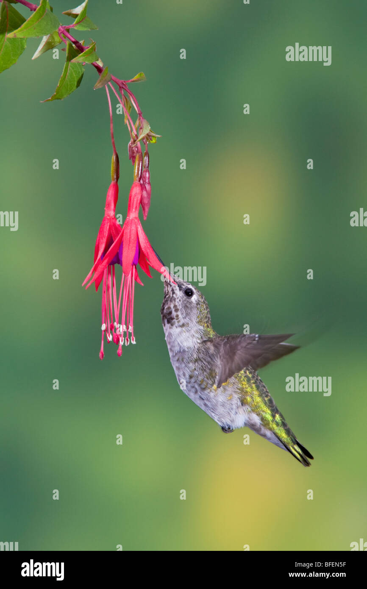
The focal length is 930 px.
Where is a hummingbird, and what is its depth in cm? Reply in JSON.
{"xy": [224, 368], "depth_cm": 36.1}
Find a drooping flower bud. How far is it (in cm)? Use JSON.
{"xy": [145, 185], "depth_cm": 30.4}
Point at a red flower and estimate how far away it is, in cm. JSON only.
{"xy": [129, 260], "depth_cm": 29.1}
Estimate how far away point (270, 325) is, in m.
0.34
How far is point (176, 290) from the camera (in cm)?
34.6
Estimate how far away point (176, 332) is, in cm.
36.1
